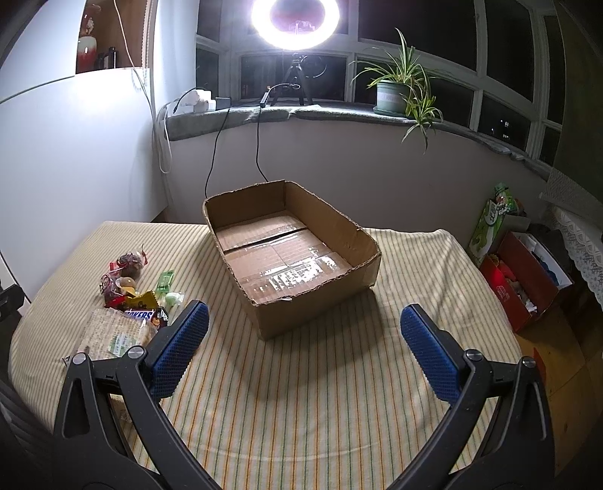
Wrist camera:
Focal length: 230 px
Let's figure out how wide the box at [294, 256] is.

185 mm

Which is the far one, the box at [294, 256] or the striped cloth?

the box

